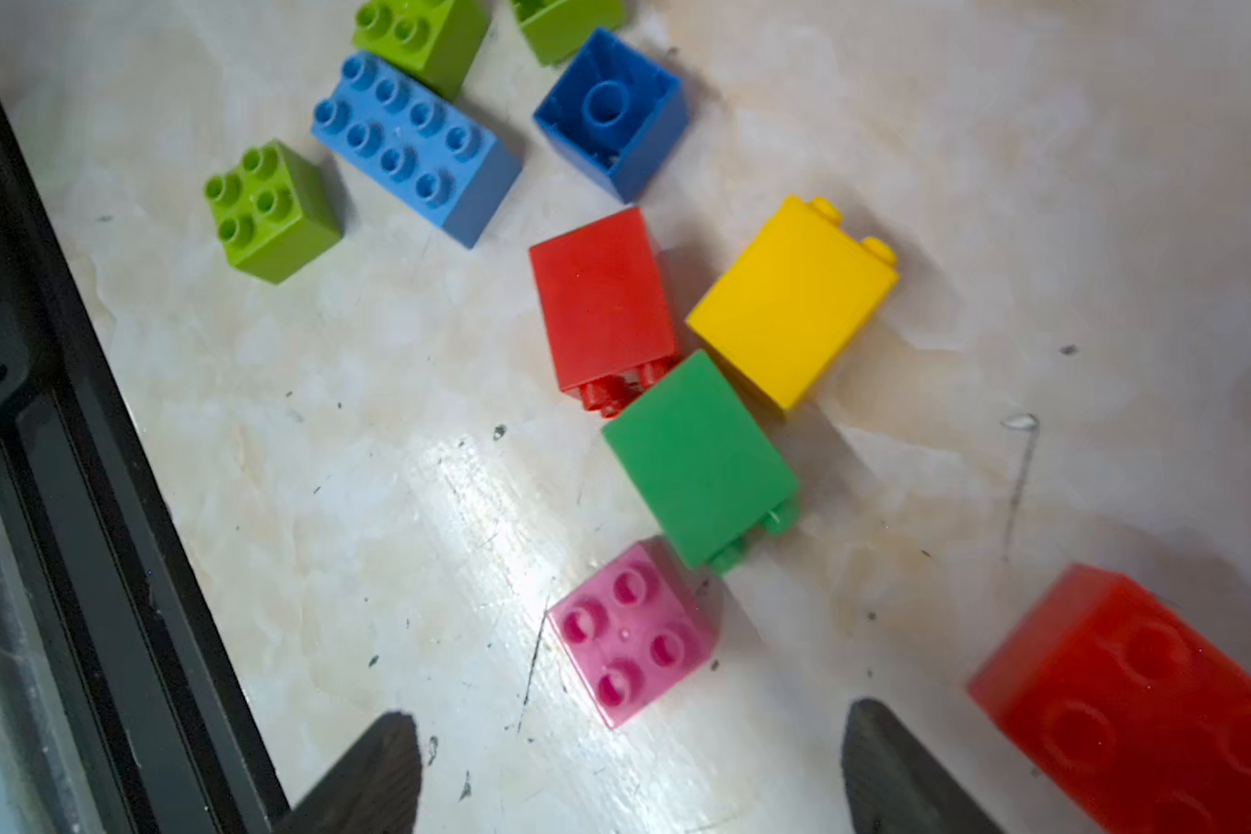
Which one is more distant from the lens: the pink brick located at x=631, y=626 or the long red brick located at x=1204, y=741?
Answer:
The pink brick
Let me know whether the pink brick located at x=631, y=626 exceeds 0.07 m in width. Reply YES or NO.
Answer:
NO
